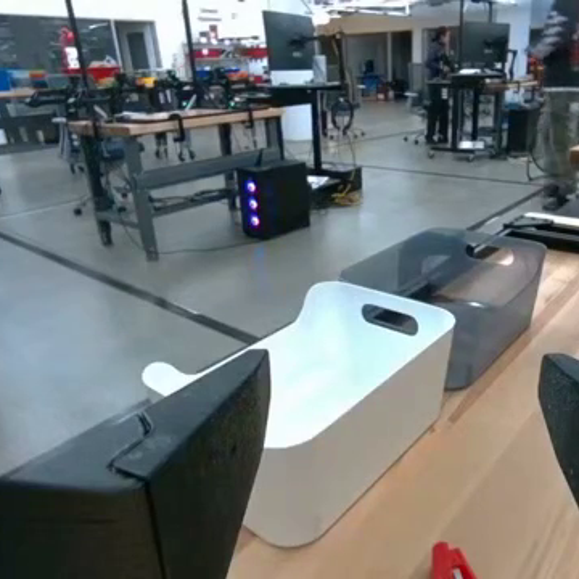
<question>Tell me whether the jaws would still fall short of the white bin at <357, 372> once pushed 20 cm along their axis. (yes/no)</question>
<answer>yes</answer>
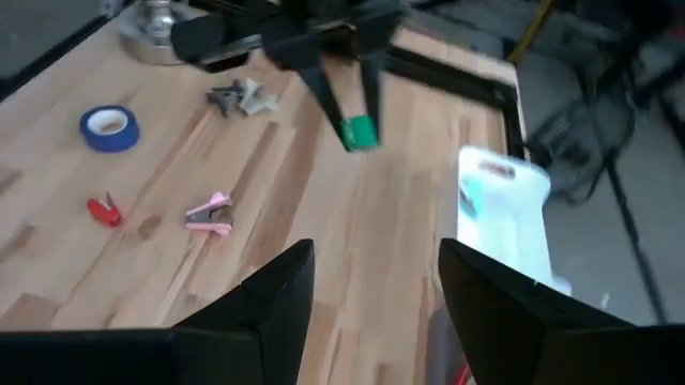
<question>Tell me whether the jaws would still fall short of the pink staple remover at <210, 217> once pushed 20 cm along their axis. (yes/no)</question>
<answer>yes</answer>
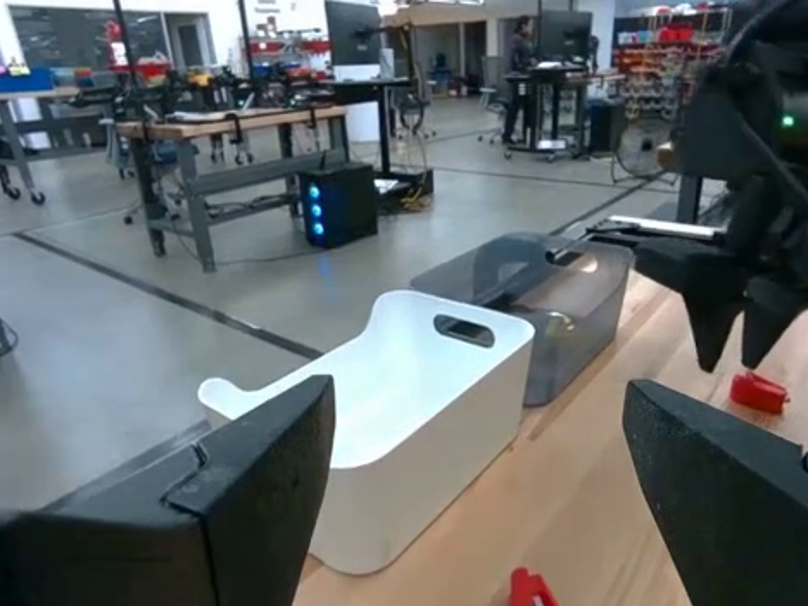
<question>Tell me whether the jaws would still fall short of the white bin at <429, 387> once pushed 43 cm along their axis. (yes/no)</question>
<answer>no</answer>
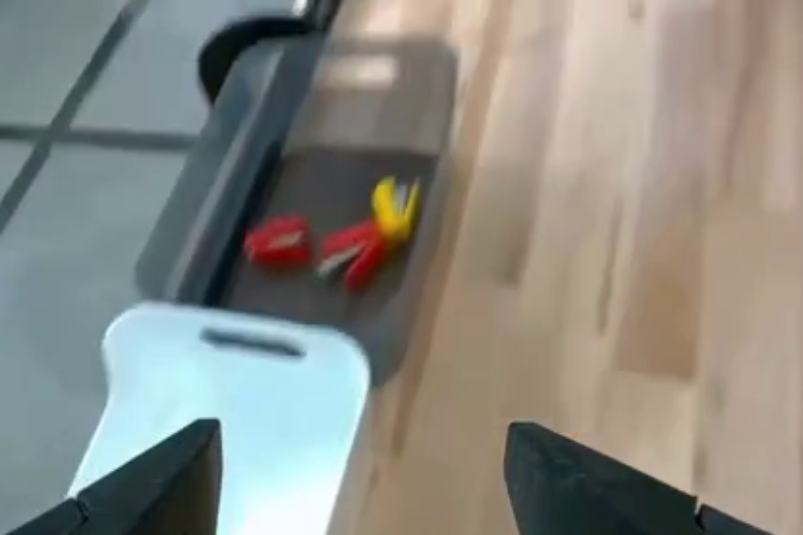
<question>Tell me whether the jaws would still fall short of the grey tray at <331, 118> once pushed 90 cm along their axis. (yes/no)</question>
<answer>no</answer>
